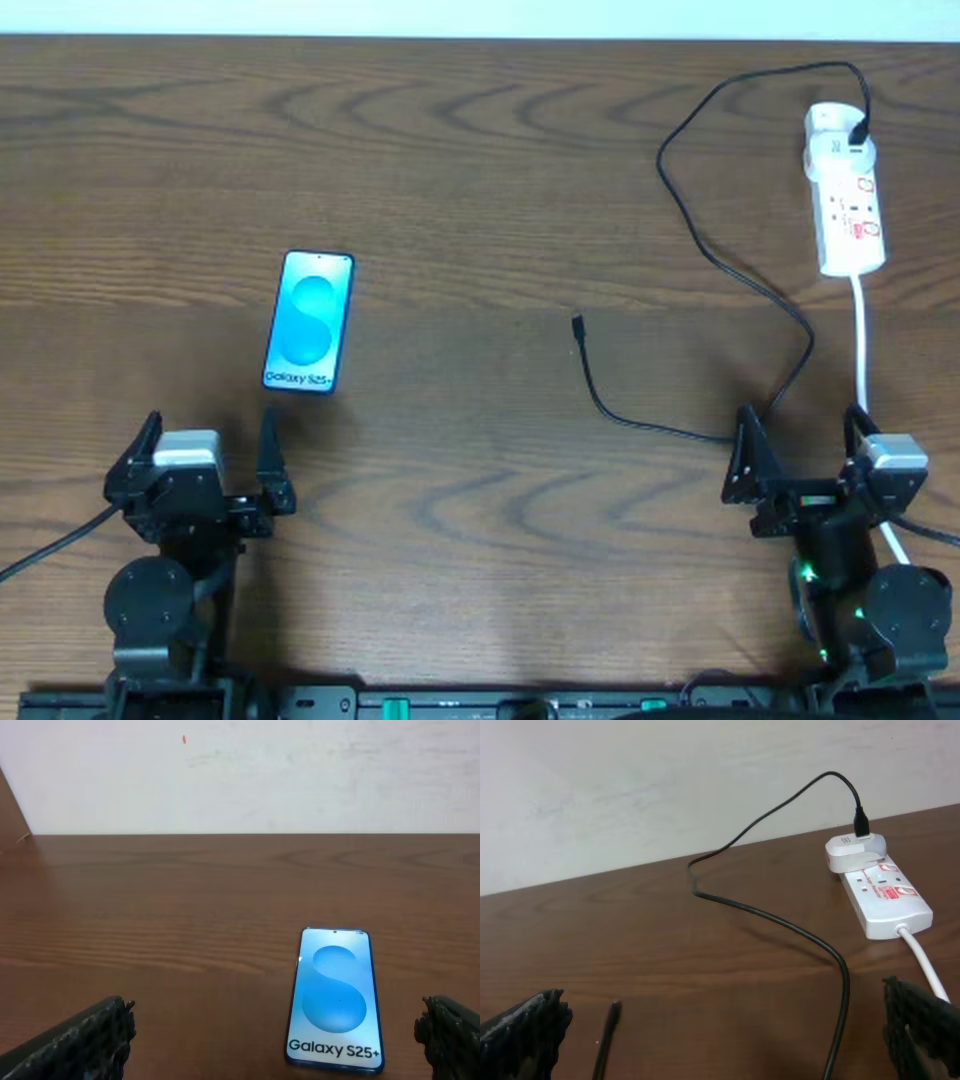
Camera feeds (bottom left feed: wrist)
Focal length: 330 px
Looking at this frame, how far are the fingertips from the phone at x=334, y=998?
20 cm.
